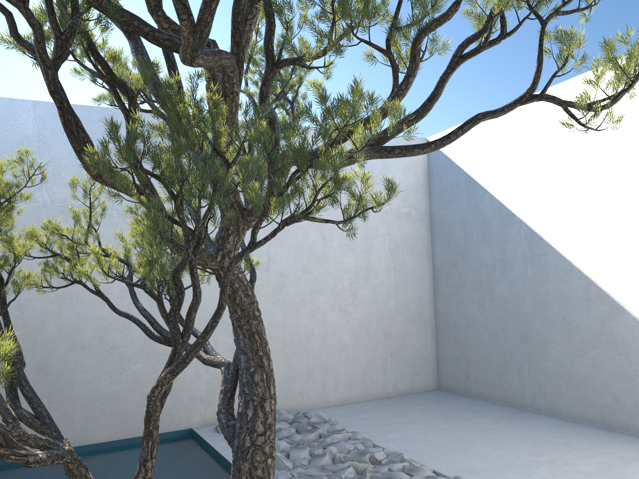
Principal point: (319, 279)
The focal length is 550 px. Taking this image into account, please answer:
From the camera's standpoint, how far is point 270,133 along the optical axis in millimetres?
1349

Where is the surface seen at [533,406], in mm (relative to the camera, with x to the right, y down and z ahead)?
(1886, 1116, 4856)

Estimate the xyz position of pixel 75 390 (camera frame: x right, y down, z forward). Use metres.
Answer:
(-1.95, 0.89, 4.41)

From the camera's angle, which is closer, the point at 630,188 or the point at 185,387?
the point at 630,188

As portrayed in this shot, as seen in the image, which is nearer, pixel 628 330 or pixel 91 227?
pixel 91 227

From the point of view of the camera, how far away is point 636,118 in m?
3.94

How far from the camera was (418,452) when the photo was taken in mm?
3858

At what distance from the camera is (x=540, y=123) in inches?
184

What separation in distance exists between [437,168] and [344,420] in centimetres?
285

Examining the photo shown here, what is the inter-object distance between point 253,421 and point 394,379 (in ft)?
13.1

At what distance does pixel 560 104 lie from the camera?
1460mm

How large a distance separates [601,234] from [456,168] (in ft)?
5.90

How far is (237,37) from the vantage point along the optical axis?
148 cm

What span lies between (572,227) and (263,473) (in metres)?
3.54

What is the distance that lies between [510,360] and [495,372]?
230mm

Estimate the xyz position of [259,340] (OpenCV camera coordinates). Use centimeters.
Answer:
(-22, 23, 206)

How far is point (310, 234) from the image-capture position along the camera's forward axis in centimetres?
538

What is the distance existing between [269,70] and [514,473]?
286 cm

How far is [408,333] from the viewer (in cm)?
587

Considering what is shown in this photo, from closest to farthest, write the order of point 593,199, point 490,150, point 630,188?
1. point 630,188
2. point 593,199
3. point 490,150

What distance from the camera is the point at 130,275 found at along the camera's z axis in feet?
7.93

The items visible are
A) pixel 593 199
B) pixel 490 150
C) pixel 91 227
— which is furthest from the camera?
pixel 490 150

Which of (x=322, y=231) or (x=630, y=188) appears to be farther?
(x=322, y=231)
